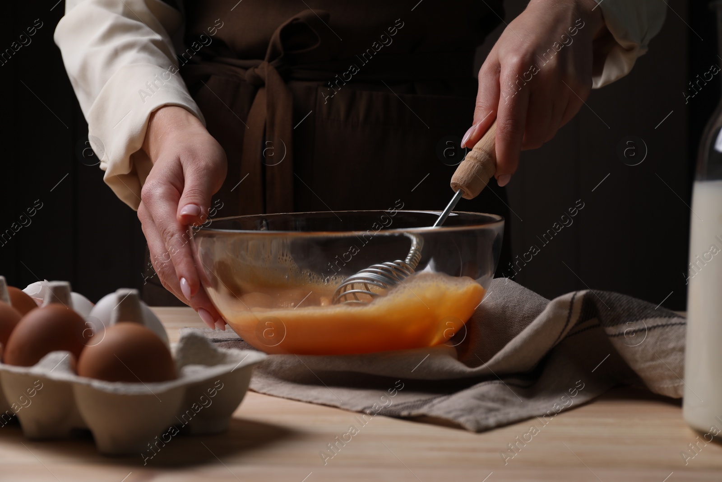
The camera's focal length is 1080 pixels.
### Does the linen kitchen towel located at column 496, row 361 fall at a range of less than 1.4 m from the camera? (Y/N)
Y

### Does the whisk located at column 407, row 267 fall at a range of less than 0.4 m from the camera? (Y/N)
N

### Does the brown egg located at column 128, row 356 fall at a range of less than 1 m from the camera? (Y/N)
Y

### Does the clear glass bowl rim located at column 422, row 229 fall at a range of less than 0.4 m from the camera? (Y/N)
N

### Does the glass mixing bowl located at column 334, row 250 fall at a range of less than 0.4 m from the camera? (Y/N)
N

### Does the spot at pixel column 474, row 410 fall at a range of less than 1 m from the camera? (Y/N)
Y

